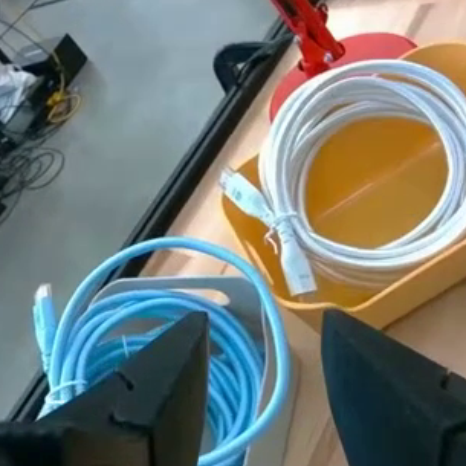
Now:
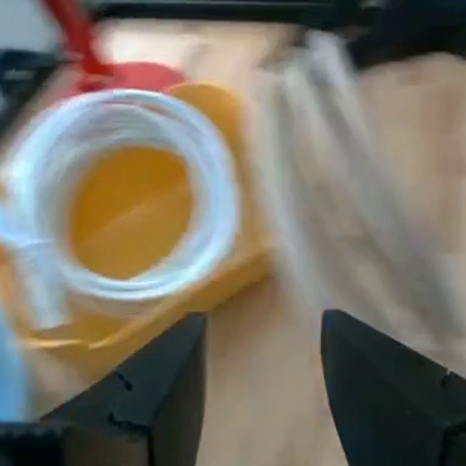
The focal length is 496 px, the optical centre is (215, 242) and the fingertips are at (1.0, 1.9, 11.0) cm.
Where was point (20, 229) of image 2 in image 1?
[269, 204]
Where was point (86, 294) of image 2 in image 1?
[333, 263]
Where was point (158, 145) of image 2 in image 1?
[397, 113]
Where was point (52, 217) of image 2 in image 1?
[297, 192]
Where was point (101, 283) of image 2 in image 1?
[349, 252]
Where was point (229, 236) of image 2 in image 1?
out of view
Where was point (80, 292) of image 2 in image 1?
[327, 261]
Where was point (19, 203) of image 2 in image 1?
[266, 181]
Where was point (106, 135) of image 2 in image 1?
[344, 109]
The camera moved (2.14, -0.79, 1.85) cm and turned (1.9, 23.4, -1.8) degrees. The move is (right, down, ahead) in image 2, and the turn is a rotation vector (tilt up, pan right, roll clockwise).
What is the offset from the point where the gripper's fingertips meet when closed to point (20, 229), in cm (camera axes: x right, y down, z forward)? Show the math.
Same point in image 1: (269, 204)
Lens distortion: small
With the camera's turn undone = (269, 204) rotated by (-1.9, -23.4, 1.8) degrees = (63, 218)
Disparity in x = 63 − 20 = 43 px
Pixels from centre = 63 − 215 = -152 px
Depth = (focal length × move right − pixels from centre × move ahead) ÷ disparity = (496 × 2.14 − (-152) × 1.85) ÷ 43 = (1061.44 − (-281.2)) ÷ 43 = 1342.64 ÷ 43 = 31.2 cm
Right of the camera = (x − centre x) × depth ÷ focal length = (20 − 215) × 31.2 ÷ 496 = -12.3 cm
Down from the camera = (y − centre y) × depth ÷ focal length = (229 − 242) × 31.2 ÷ 496 = -0.8 cm
From the fingertips = (right, down, depth) − fingertips = (-12.3, -0.8, 31.2) − (1.0, 1.9, 11.0) = (-13.3, -2.7, 20.2) cm
Would the fingertips close on that exact spot? no
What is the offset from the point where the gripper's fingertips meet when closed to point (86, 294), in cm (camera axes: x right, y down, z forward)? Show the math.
Same point in image 1: (333, 263)
Lens distortion: small
With the camera's turn undone = (333, 263) rotated by (-1.9, -23.4, 1.8) degrees = (126, 280)
Disparity in x = 126 − 86 = 40 px
Pixels from centre = 126 − 215 = -89 px
Depth = (focal length × move right − pixels from centre × move ahead) ÷ disparity = (496 × 2.14 − (-89) × 1.85) ÷ 40 = (1061.44 − (-164.65)) ÷ 40 = 1226.09 ÷ 40 = 30.7 cm
Right of the camera = (x − centre x) × depth ÷ focal length = (86 − 215) × 30.7 ÷ 496 = -8.0 cm
Down from the camera = (y − centre y) × depth ÷ focal length = (294 − 242) × 30.7 ÷ 496 = 3.2 cm
From the fingertips = (right, down, depth) − fingertips = (-8.0, 3.2, 30.7) − (1.0, 1.9, 11.0) = (-9.0, 1.3, 19.7) cm
Would the fingertips close on that exact spot? no
